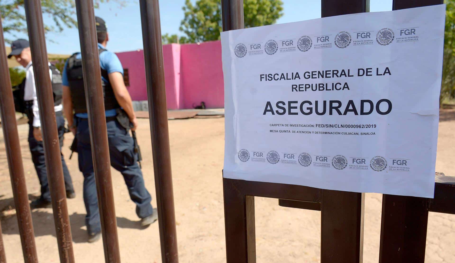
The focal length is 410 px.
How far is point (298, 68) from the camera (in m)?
1.55
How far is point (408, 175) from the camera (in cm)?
150.2
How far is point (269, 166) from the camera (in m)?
1.62
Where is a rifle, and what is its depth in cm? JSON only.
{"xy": [127, 127], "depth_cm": 338.4}
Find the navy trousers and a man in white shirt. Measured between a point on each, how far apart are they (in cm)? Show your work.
Navy trousers: at (118, 163), depth ~ 339.1 cm
Man in white shirt: at (36, 123), depth ~ 368.7 cm
Difference in the image plane ~ 87.5 cm
Depth difference = 368.7 - 339.1 = 29.6 cm
Total distance = sqrt(difference in the image plane**2 + depth difference**2) = sqrt(87.5**2 + 29.6**2) = 92.4 cm
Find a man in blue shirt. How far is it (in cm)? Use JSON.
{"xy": [114, 133], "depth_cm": 330.5}
